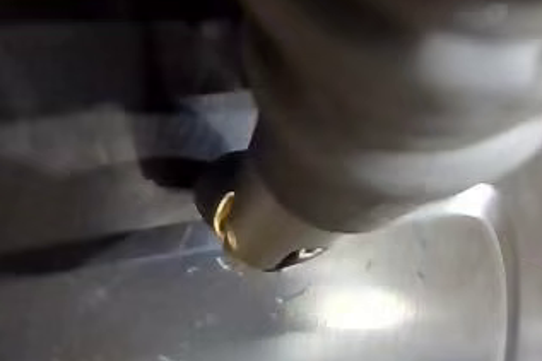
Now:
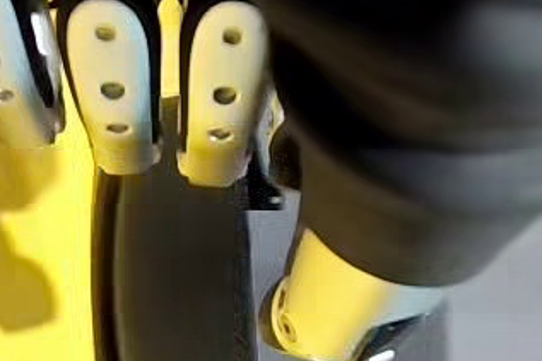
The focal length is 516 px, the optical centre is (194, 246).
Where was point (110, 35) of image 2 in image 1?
moved
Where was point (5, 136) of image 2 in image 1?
moved
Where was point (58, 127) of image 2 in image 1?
moved
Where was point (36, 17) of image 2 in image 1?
moved
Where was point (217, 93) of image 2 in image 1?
moved
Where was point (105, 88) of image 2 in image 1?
moved
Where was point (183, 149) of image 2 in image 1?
moved
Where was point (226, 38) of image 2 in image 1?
moved
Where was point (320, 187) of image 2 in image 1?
on the gripper
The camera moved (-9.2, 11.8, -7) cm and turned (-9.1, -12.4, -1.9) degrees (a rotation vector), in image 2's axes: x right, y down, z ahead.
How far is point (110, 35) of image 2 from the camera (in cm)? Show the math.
In image 1: it moved, so can't triangulate
Depth ≈ 8.3 cm
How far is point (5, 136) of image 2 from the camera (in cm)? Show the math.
In image 1: it moved, so can't triangulate
Depth ≈ 10.7 cm
